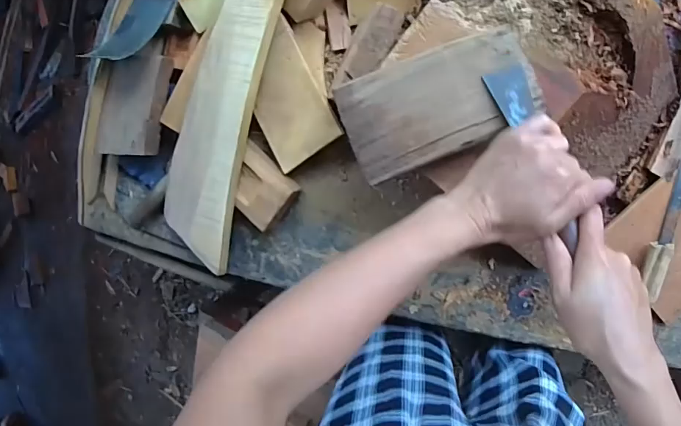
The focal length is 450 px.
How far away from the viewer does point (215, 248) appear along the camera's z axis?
610 millimetres

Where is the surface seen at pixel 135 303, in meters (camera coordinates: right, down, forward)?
(-0.727, 0.277, 1.430)

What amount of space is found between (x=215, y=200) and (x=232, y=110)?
0.118m

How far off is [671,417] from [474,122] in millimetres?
300

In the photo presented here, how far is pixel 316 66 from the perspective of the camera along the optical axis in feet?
1.954

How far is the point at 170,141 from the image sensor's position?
67.1cm

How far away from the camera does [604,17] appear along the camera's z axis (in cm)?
39.8

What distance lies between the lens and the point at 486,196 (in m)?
0.342

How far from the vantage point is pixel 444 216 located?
0.341 m

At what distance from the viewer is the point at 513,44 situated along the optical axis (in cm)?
37.9

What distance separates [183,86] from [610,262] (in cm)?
55.6

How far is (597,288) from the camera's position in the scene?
29.0 cm

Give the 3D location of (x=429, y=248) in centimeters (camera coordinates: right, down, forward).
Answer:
(6.5, 2.6, 32.2)

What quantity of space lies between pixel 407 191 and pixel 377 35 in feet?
0.716

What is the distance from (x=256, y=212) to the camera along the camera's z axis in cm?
60.0

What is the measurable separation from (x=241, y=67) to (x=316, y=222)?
0.780 feet

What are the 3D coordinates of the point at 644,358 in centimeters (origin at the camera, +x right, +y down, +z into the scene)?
(21.4, 10.5, 25.8)
